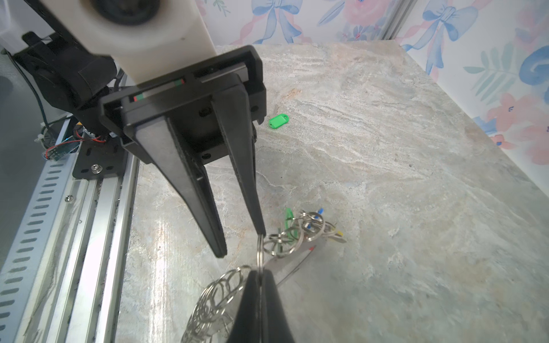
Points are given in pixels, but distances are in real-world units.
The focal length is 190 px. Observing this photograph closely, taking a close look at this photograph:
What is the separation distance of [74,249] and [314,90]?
0.500m

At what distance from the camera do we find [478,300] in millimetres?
254

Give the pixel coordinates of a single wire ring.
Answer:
(260, 252)

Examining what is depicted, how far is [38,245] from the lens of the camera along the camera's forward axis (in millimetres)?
248

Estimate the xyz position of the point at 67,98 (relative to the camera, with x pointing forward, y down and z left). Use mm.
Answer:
(246, -87, 245)

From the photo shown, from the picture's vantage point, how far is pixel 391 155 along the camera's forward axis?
0.367 metres

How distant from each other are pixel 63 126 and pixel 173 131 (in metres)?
0.394

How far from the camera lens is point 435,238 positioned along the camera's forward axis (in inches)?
11.46

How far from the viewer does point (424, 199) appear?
12.76 inches

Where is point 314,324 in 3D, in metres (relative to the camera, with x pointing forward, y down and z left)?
(0.228, 0.170, -0.065)

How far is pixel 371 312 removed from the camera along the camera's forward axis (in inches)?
9.37

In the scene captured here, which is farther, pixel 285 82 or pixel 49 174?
pixel 285 82

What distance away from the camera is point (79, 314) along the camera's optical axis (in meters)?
0.219

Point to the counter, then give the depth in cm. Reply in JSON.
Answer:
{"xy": [386, 149], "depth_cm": 37.5}

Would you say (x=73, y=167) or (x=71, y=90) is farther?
(x=73, y=167)

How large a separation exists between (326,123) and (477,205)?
0.926ft

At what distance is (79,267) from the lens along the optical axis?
0.246 m

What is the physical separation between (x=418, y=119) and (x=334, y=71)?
8.58 inches
